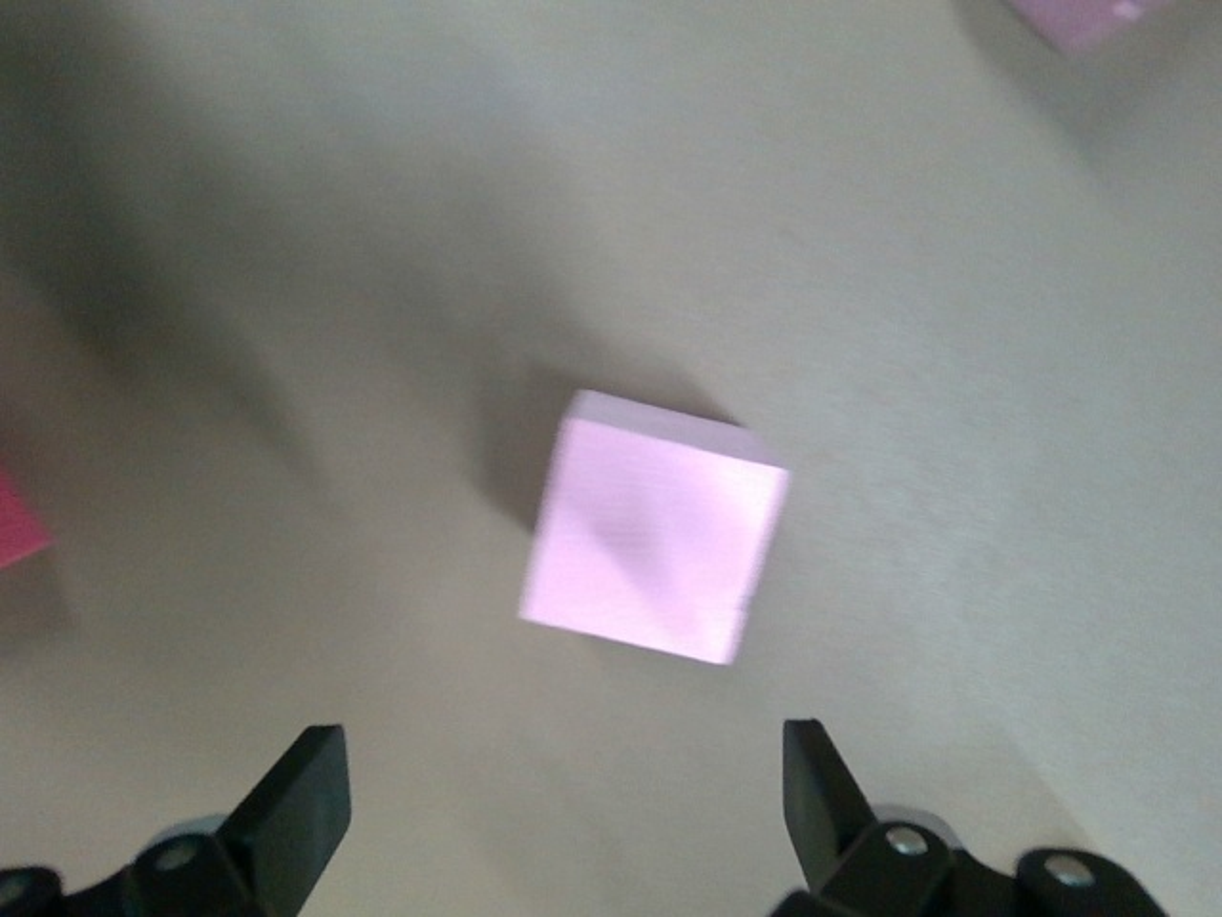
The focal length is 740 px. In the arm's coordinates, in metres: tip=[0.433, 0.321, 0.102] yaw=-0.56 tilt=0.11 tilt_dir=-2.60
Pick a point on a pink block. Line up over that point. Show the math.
Pink block: at (663, 501)
Spot straight below the gripper: (583, 642)
Offset right in the image ≈ 0.023 m
Offset up in the image ≈ 0.041 m
Image right, in the arm's axes = (cos(yaw), sin(yaw)) = (cos(-0.56), sin(-0.56)) = (0.847, -0.531)
Image up, in the arm's axes = (-sin(yaw), cos(yaw)) = (0.531, 0.847)
Move = offset right · image right + offset up · image up = 0.023 · (0.847, -0.531) + 0.041 · (0.531, 0.847) = (0.041, 0.023) m
New position = tip + move = (0.433, 0.321) + (0.041, 0.023) = (0.474, 0.344) m
Distance to move = √(0.041² + 0.023²) = 0.047 m
Lined up before the move (within 0.02 m)? 0.047 ≥ 0.02, so no
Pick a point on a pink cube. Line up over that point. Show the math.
Pink cube: at (23, 535)
Spot straight below the gripper: (583, 642)
Offset right in the image ≈ -0.209 m
Offset up in the image ≈ 0.012 m
Image right, in the arm's axes = (cos(yaw), sin(yaw)) = (cos(-0.56), sin(-0.56)) = (0.847, -0.531)
Image up, in the arm's axes = (-sin(yaw), cos(yaw)) = (0.531, 0.847)
Move = offset right · image right + offset up · image up = -0.209 · (0.847, -0.531) + 0.012 · (0.531, 0.847) = (-0.171, 0.121) m
New position = tip + move = (0.433, 0.321) + (-0.171, 0.121) = (0.262, 0.442) m
Distance to move = √((-0.171)² + 0.121²) = 0.209 m
Lined up before the move (within 0.02 m)? 0.209 ≥ 0.02, so no
